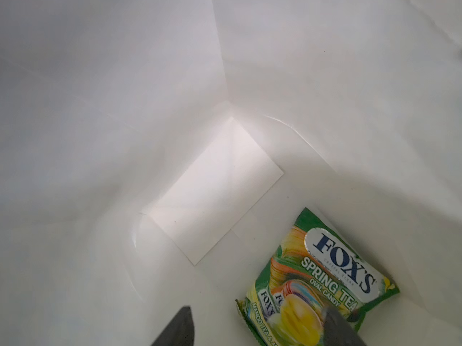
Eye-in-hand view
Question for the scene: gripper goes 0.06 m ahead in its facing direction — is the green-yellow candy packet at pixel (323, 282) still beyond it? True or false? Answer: True
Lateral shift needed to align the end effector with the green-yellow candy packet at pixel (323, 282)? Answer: Right 0.073 m
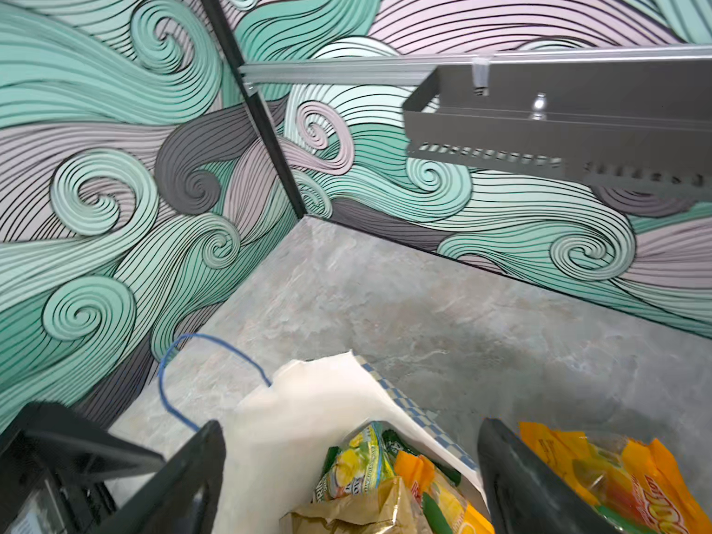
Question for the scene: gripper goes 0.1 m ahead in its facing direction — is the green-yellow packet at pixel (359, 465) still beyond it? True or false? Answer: True
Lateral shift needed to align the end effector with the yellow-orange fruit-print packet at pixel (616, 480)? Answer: Right 0.303 m
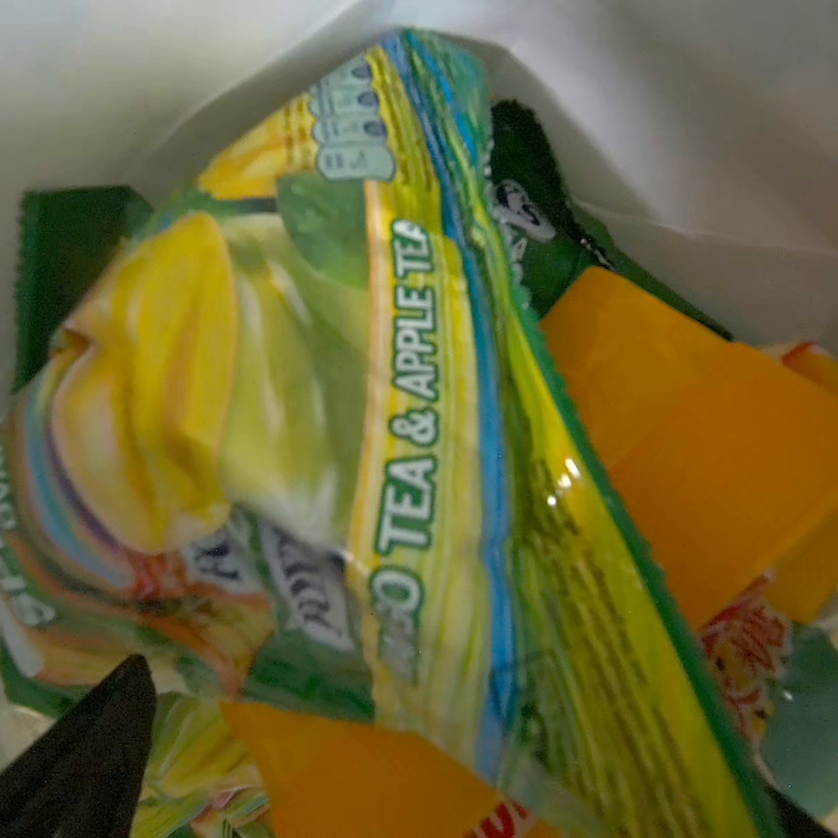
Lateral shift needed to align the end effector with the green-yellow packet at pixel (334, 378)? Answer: Left 0.003 m
